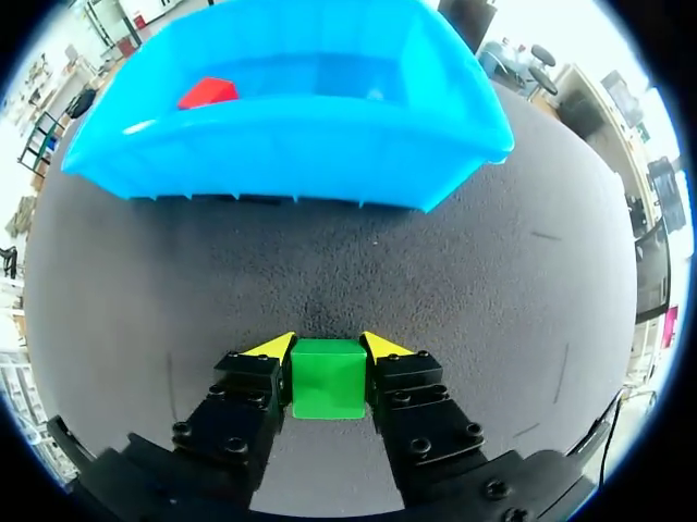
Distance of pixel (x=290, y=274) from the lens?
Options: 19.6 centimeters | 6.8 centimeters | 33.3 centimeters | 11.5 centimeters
11.5 centimeters
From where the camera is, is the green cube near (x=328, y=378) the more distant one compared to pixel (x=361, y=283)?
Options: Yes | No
No
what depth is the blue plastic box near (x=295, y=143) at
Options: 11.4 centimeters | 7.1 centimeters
7.1 centimeters
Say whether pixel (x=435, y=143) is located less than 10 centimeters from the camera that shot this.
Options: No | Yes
Yes
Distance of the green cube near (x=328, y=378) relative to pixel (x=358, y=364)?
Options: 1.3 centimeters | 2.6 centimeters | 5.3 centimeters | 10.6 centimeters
1.3 centimeters
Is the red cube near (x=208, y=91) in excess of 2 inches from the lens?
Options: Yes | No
Yes
